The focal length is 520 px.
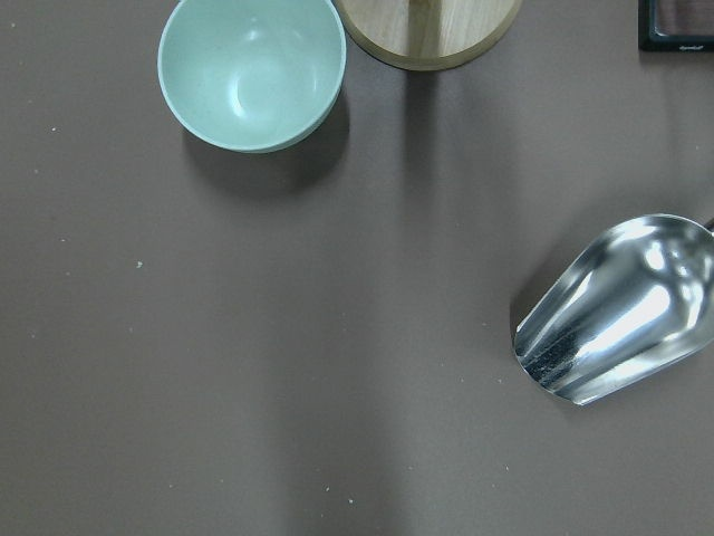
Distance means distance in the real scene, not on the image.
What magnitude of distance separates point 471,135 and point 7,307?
399 mm

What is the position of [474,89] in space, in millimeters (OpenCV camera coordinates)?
(90, -137, 400)

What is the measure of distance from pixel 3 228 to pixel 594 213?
0.472 meters

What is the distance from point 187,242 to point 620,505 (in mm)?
377

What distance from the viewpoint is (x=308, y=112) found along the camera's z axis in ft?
1.283

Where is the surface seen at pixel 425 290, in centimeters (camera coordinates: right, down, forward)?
(5.1, 1.9, 39.1)

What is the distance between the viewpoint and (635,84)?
0.389 meters

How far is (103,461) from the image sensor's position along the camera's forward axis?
405 millimetres

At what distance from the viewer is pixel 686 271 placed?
347 mm

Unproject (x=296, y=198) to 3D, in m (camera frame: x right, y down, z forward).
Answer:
(-0.049, -0.054, 0.406)

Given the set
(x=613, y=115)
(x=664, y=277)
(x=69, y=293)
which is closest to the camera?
(x=664, y=277)

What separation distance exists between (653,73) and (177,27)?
0.354 metres

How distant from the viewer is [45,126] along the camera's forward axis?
43.1 centimetres

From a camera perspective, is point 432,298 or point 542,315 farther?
point 432,298

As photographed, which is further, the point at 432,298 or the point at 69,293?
the point at 69,293

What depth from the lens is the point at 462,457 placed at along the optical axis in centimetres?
38.0

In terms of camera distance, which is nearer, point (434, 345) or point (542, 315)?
point (542, 315)

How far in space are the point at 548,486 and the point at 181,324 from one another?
301mm

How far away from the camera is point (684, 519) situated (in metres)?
0.362

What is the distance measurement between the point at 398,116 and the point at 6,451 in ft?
1.354

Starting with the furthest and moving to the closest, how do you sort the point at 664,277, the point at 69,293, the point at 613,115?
the point at 69,293
the point at 613,115
the point at 664,277

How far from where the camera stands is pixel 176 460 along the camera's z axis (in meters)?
0.399

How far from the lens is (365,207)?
40.0cm
